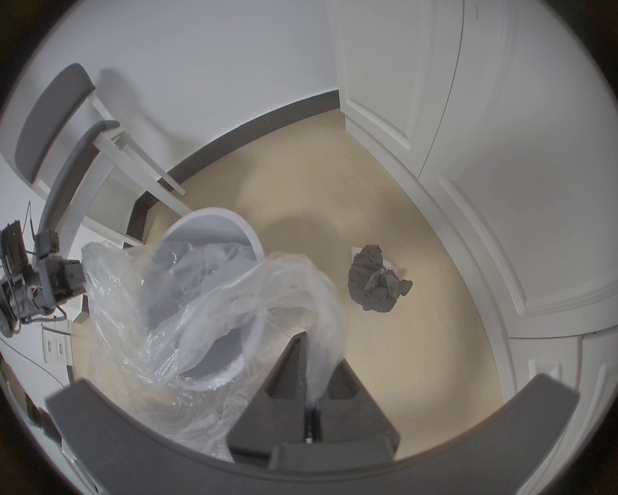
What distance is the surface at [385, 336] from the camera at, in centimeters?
31.0 centimeters
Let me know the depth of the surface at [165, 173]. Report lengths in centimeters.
50.7 centimeters
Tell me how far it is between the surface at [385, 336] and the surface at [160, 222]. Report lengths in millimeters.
951 millimeters
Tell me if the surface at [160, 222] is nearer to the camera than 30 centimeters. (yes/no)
no
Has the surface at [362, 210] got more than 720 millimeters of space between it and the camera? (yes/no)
no
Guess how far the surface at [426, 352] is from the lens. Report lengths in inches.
10.9 inches
